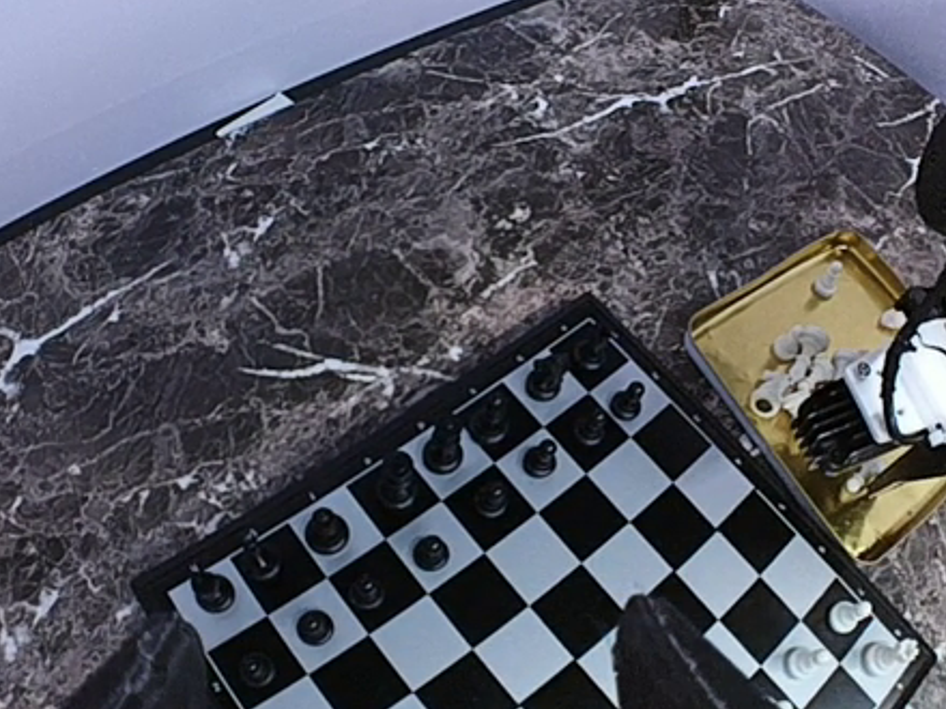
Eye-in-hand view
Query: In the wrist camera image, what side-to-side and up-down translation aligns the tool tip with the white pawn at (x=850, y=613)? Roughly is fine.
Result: right 8 inches, down 7 inches
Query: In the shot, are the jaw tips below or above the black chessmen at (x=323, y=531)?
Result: below
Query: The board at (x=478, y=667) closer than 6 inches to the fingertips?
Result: no
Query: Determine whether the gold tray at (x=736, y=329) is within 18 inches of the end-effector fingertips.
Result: yes
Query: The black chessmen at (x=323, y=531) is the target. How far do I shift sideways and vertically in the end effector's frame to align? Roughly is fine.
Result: left 1 inch, down 6 inches
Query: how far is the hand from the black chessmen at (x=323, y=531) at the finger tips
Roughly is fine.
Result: 8 inches
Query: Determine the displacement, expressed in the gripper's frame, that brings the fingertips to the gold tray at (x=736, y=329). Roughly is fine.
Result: right 8 inches, down 5 inches, forward 11 inches
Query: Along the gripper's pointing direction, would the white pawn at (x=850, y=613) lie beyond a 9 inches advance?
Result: no
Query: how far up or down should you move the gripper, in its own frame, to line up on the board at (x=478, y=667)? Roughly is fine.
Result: down 7 inches
